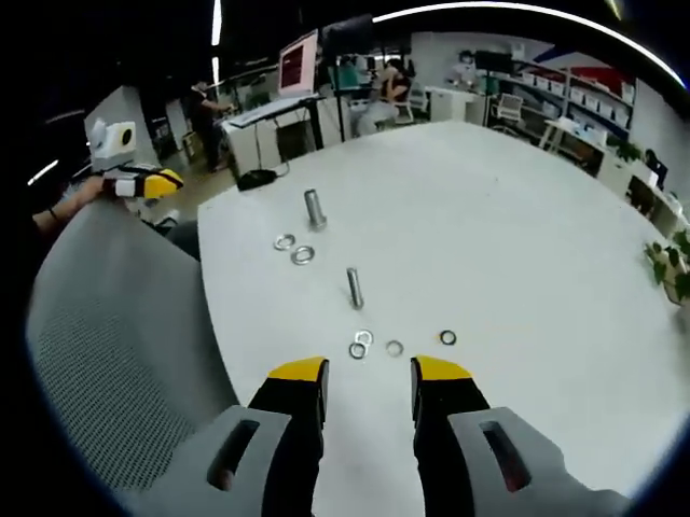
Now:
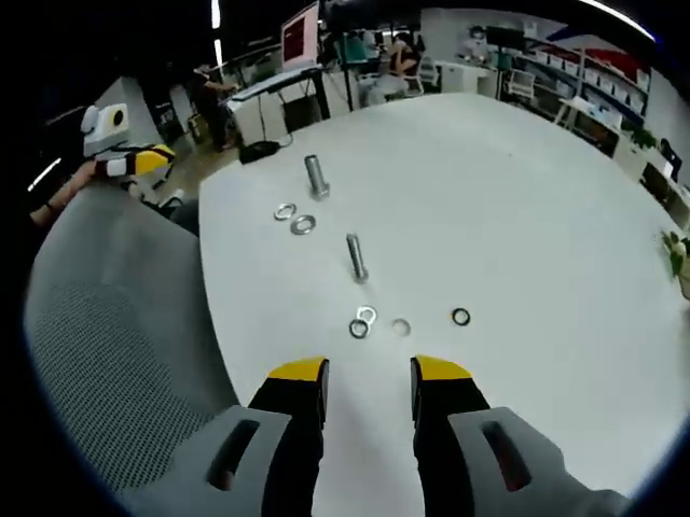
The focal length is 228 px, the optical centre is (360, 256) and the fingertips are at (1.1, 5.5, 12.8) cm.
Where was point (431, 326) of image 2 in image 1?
[421, 346]
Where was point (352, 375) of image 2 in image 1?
[350, 391]
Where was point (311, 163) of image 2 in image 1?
[310, 197]
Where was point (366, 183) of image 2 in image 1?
[360, 216]
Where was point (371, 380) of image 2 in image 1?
[369, 396]
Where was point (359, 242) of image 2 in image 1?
[358, 274]
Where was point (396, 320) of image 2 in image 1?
[390, 342]
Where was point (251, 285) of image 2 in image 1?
[255, 311]
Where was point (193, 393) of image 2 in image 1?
[196, 411]
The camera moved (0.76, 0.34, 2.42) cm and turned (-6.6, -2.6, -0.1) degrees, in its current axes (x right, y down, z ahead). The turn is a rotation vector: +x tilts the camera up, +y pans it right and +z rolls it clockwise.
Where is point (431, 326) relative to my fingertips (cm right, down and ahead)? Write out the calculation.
Match in image 1: (421, 346)
Lens distortion: small
Without the rotation = (421, 346) rotated by (6.6, 2.6, 0.1) degrees = (430, 318)
Disparity in y = 318 - 326 = -8 px, too small to triangulate
Depth by eye ~ 18.9 cm
Right of the camera ~ 6.3 cm
Down from the camera ~ 6.2 cm
From the fingertips = (right, down, depth) - fingertips = (6.3, 6.2, 18.9) - (1.1, 5.5, 12.8) = (5.2, 0.7, 6.1) cm
If I closed now, would that point be between the fingertips? no
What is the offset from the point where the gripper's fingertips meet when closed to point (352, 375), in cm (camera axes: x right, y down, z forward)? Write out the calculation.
Match in image 1: (350, 391)
Lens distortion: too large to triangulate
Depth by eye ~ 17.2 cm
Right of the camera ~ -0.7 cm
Down from the camera ~ 9.9 cm
From the fingertips = (right, down, depth) - fingertips = (-0.7, 9.9, 17.2) - (1.1, 5.5, 12.8) = (-1.8, 4.4, 4.4) cm
If I closed now, would that point be between the fingertips? no
